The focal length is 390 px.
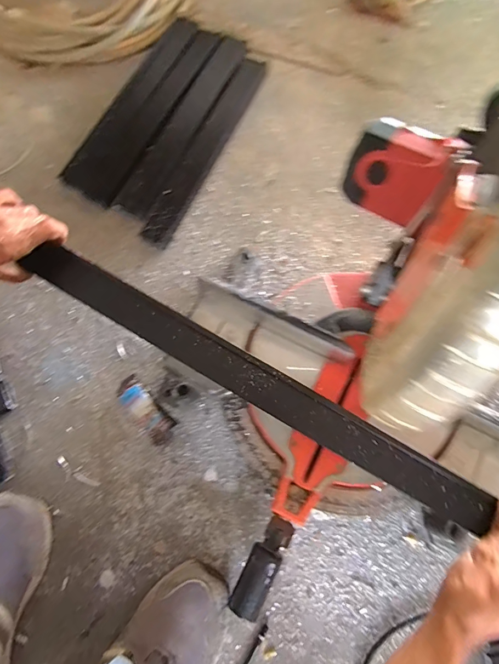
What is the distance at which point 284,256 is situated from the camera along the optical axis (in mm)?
607

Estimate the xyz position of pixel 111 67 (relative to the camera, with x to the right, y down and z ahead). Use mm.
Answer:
(-238, -460, 698)

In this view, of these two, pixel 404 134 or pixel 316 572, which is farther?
pixel 316 572

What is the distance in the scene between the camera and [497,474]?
44.0 cm

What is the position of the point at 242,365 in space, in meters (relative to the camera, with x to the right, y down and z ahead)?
(-0.007, 0.037, 0.423)

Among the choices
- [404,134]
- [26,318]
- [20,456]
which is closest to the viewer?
[404,134]

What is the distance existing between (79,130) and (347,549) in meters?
0.758

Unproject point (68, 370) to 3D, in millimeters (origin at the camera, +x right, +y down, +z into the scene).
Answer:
(-257, 55, 569)

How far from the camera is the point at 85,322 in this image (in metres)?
0.586

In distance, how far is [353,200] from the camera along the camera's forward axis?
441mm

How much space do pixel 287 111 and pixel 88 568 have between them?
74.6 cm

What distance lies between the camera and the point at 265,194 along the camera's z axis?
0.640 m

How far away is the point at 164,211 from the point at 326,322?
320 millimetres

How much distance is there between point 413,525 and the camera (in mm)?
498

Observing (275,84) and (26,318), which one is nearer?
(26,318)

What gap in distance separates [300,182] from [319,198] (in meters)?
0.042

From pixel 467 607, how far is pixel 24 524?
0.474 meters

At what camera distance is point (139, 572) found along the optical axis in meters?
0.493

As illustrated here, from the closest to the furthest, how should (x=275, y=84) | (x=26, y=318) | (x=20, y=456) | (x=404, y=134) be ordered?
(x=404, y=134), (x=20, y=456), (x=26, y=318), (x=275, y=84)

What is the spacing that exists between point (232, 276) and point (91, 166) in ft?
0.973

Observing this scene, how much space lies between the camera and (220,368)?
0.426 m

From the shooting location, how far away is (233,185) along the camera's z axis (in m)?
0.642

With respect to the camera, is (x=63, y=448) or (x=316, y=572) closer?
(x=316, y=572)
